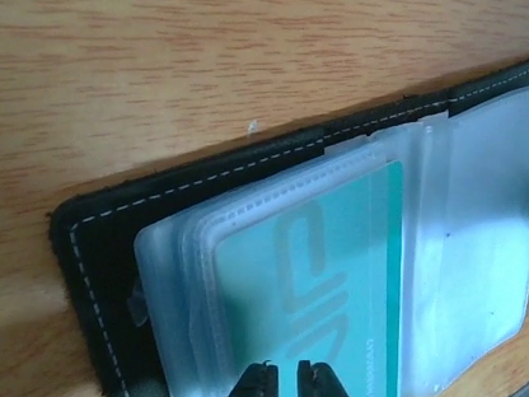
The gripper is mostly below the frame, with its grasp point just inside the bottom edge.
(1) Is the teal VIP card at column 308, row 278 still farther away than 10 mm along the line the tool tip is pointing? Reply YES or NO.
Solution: YES
